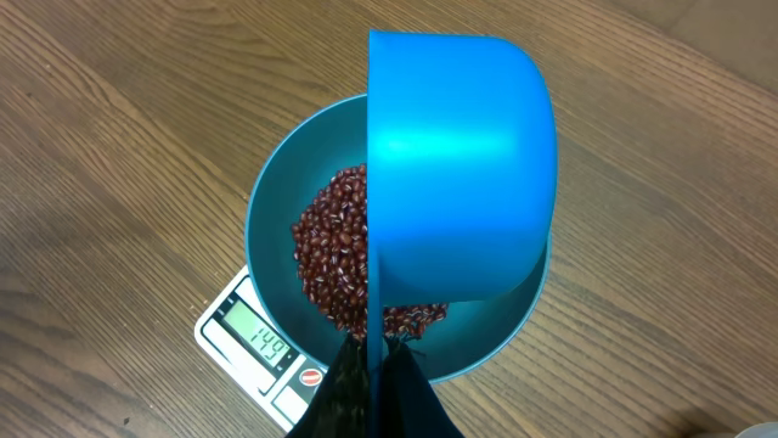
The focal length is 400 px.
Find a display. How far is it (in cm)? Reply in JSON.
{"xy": [241, 318], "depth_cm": 28.5}
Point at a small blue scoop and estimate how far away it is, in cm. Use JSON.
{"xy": [463, 134], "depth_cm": 7.6}
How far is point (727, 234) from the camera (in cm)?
32.4
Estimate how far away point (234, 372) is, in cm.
27.9
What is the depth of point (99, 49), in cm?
36.9
